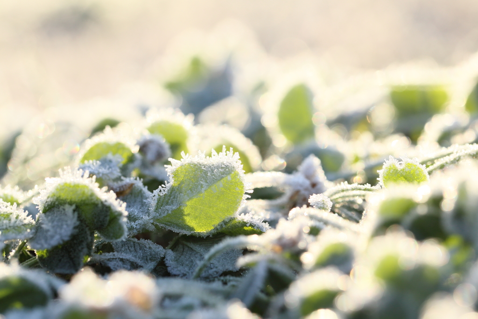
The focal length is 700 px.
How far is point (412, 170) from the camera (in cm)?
12.7
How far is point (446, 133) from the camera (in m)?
0.175
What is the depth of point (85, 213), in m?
0.125
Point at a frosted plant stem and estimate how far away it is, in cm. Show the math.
Pixel: (226, 247)
Edges: (194, 271), (256, 236)
Apparent size = sqrt((256 - 194)^2 + (271 - 236)^2) = 71 px
True size ≈ 1.2 cm
Distance from the camera = focal length * true size / apparent size = 700 * 1.2 / 71 = 11.8 cm
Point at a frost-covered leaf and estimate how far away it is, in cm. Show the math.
Pixel: (200, 193)
Edges: (156, 223), (241, 165)
Apparent size = sqrt((241 - 156)^2 + (223 - 165)^2) = 103 px
True size ≈ 2.0 cm
Distance from the camera = focal length * true size / apparent size = 700 * 2.0 / 103 = 13.6 cm
